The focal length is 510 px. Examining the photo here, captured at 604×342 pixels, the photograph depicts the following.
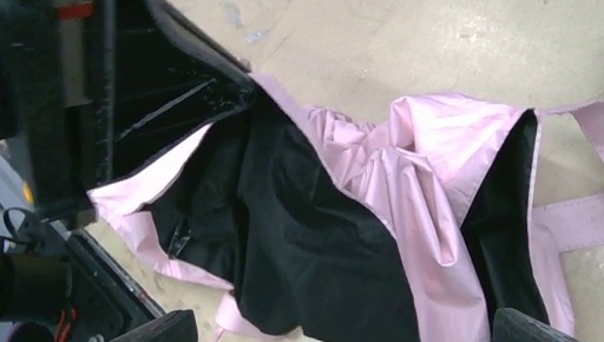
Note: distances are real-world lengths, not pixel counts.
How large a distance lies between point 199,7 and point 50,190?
1.308 feet

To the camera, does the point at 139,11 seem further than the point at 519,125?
No

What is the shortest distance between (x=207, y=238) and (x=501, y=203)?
0.189 m

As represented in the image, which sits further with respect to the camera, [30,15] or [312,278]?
[312,278]

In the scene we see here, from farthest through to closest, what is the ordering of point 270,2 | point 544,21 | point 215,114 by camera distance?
point 270,2 > point 544,21 > point 215,114

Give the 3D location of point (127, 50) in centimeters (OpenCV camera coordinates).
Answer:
(-5.3, -3.7, 16.2)

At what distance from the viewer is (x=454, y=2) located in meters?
0.372

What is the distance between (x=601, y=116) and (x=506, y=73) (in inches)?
4.16

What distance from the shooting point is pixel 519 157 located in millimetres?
230

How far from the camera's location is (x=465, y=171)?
0.237 metres

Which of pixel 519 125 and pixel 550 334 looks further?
pixel 519 125

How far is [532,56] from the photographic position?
1.089ft

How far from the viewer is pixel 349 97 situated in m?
0.403

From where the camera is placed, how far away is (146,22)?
15.6 cm

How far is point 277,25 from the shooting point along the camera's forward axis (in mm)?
459

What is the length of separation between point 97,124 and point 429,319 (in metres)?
0.164

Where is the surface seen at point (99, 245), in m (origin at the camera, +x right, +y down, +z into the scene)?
(-0.200, 0.075, 0.527)

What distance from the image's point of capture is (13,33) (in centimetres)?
11.9

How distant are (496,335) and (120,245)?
43.3cm

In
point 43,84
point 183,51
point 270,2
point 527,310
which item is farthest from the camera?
point 270,2

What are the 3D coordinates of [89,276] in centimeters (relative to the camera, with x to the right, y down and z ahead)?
(-20.3, 10.2, 50.8)

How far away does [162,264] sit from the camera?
444mm

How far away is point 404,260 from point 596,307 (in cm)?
14.3
